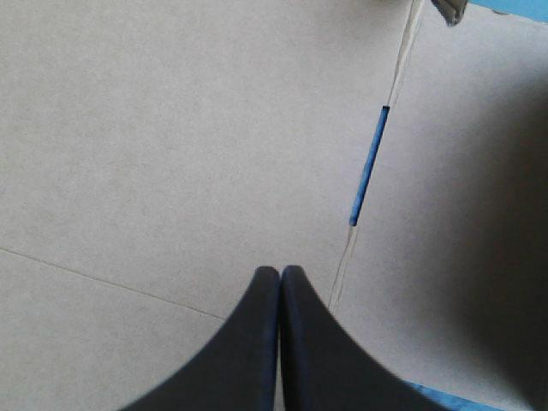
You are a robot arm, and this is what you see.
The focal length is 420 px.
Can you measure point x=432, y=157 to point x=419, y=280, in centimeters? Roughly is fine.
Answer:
6
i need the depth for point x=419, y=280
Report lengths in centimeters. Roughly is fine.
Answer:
20
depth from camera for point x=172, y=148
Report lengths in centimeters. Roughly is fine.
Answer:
21
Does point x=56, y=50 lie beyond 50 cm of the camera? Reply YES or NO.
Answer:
NO.
